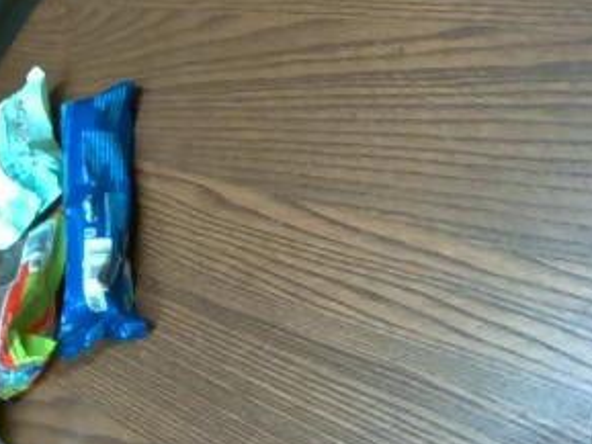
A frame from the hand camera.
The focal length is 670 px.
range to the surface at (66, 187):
0.440 m.
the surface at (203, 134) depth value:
0.447 m.
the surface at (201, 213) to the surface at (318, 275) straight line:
0.096 m.
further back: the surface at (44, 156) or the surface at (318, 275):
The surface at (44, 156).
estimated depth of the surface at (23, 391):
0.465 m.
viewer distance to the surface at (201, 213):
0.428 m.
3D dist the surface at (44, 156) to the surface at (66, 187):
0.058 m.
